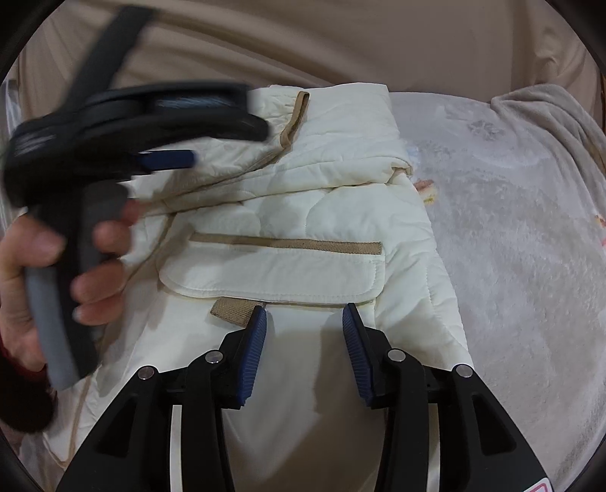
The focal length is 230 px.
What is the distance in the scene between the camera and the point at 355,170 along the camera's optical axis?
182 mm

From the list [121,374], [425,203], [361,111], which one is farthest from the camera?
[361,111]

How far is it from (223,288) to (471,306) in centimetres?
16.7

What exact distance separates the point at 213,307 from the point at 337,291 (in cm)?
7.7

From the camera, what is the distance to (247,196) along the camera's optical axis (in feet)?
0.681

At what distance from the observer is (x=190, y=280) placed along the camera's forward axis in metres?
0.156

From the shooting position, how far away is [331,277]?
0.139 metres

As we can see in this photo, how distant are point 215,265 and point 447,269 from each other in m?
0.171

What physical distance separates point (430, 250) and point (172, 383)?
0.157 metres

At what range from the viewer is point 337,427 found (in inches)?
3.49

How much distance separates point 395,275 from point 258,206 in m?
0.127

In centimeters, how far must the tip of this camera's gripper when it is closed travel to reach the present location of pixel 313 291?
1.8

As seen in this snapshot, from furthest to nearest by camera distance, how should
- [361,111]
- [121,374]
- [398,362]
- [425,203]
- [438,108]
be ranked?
[438,108], [361,111], [425,203], [121,374], [398,362]

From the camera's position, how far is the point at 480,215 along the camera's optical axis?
16.6cm

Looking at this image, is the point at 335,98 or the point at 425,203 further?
the point at 335,98

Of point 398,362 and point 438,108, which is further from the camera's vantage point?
point 438,108

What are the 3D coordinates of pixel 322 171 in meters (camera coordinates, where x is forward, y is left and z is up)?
(0.190, -0.015, 0.072)

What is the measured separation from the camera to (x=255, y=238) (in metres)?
0.176

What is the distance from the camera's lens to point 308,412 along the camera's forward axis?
96 millimetres

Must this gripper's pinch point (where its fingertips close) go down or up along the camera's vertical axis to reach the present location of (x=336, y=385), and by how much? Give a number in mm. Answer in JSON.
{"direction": "down", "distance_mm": 28}

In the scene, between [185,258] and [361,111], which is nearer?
[185,258]

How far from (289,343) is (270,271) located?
5.0 centimetres

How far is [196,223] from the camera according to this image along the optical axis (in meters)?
0.206

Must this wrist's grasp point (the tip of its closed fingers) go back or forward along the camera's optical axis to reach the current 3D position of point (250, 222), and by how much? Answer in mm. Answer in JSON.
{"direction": "forward", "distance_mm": 59}

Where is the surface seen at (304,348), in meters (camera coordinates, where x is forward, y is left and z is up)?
(0.117, 0.000, -0.049)

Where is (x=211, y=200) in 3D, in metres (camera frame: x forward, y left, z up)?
(0.215, 0.093, 0.056)

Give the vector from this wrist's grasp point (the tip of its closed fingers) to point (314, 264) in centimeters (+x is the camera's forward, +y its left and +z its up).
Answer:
(2.0, -0.5, 3.1)
